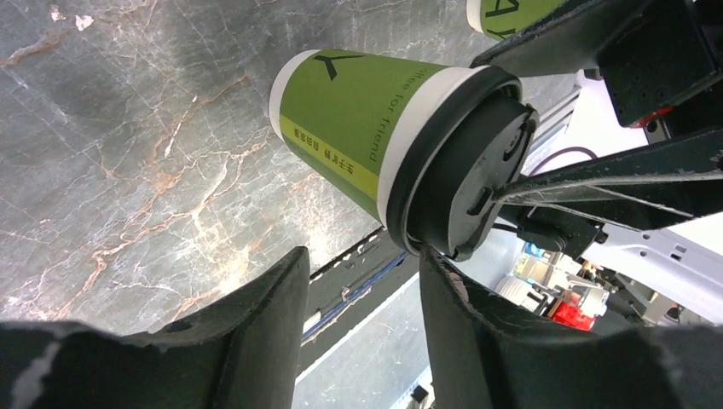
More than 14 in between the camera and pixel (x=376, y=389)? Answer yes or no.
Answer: yes
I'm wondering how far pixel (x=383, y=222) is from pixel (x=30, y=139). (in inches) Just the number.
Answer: 5.5
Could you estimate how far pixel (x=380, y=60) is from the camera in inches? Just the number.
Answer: 6.7
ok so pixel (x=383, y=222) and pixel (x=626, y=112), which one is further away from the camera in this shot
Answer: pixel (x=626, y=112)
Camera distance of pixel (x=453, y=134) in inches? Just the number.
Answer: 5.2
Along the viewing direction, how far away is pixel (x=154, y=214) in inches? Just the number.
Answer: 7.4
